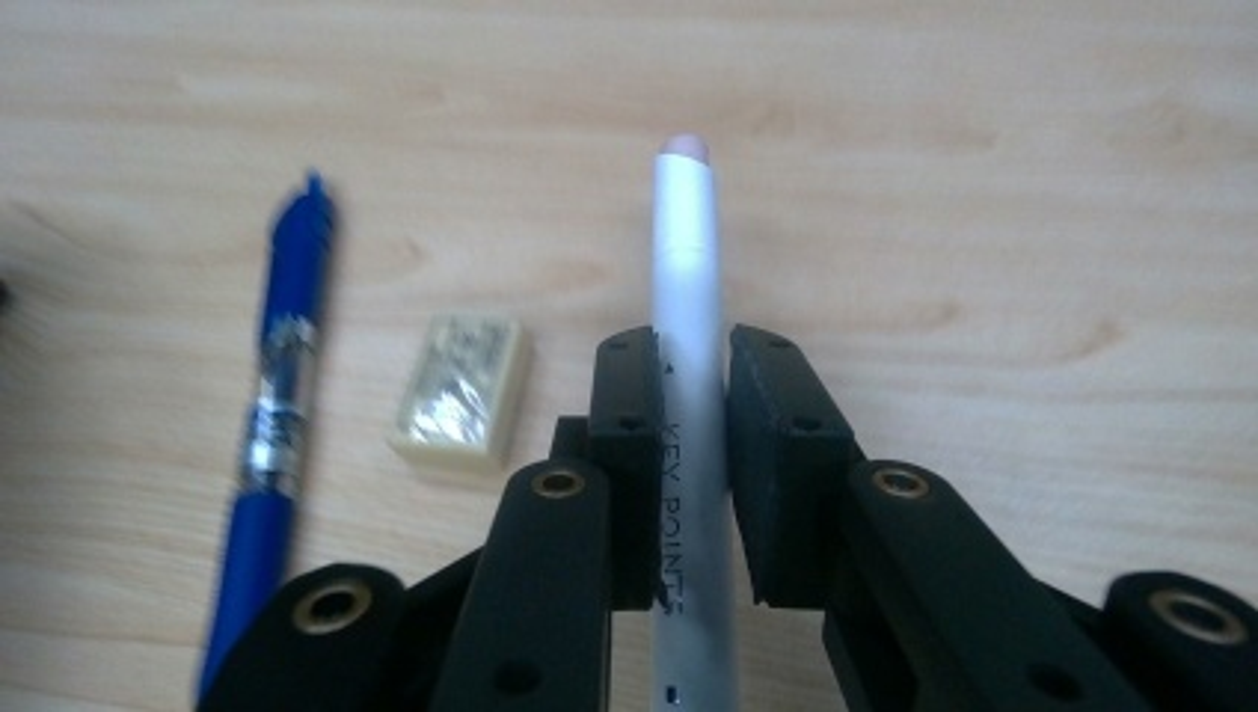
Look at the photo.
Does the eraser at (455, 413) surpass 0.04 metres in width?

no

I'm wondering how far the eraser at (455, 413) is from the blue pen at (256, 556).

0.047 metres

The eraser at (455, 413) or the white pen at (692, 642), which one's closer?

the white pen

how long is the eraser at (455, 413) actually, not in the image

0.036 metres

